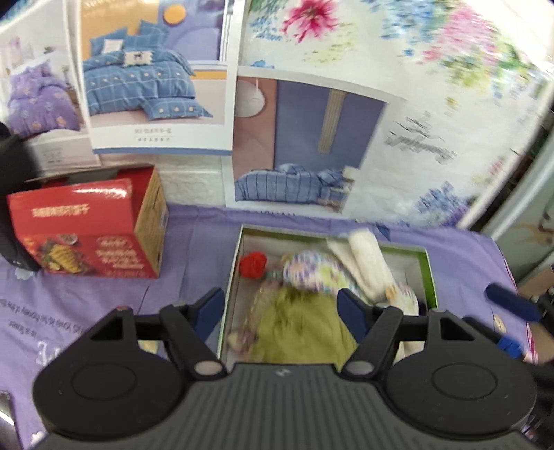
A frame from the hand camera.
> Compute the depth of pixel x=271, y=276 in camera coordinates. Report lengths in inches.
It's 13.4 inches away.
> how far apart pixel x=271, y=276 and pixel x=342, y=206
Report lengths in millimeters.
My estimate is 160 millimeters.
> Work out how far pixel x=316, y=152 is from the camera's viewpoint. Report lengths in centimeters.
Maybe 31.4 centimeters.
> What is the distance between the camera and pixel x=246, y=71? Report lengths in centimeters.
Approximately 22.7 centimeters.
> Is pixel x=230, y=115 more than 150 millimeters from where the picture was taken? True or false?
True.
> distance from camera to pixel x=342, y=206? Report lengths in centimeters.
40.2 centimeters.
